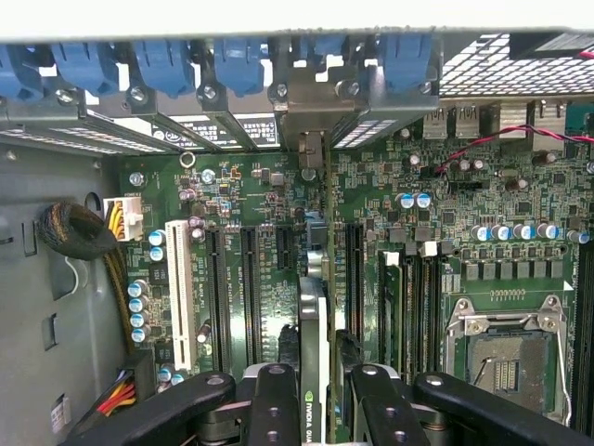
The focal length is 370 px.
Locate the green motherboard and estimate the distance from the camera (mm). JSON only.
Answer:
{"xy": [436, 224], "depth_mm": 218}

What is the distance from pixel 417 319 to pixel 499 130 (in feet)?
0.378

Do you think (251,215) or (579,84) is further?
(251,215)

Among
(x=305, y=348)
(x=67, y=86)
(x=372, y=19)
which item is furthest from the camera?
(x=305, y=348)

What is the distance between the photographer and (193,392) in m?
0.092

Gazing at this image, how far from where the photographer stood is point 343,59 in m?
0.101

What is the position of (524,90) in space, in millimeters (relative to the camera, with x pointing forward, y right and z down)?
(168, 106, -64)

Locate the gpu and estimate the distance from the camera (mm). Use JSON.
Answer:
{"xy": [314, 325], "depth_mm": 145}

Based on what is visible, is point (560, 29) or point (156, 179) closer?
point (560, 29)

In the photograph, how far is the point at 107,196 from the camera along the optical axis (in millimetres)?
209

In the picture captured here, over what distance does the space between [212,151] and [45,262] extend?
3.90 inches

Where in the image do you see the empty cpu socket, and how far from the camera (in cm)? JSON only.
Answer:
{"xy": [506, 354], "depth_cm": 22.5}

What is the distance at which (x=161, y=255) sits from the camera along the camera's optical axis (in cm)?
21.0

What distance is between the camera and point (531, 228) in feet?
0.713

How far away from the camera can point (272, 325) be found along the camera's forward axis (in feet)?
0.727

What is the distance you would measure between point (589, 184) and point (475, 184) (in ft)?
0.250

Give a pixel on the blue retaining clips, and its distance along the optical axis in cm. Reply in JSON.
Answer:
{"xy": [242, 61], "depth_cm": 8.9}

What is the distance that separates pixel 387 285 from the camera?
21.3cm

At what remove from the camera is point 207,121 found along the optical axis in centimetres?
12.7

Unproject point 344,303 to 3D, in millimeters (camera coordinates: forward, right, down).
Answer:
(220, 29, 46)

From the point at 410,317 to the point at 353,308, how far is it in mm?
36
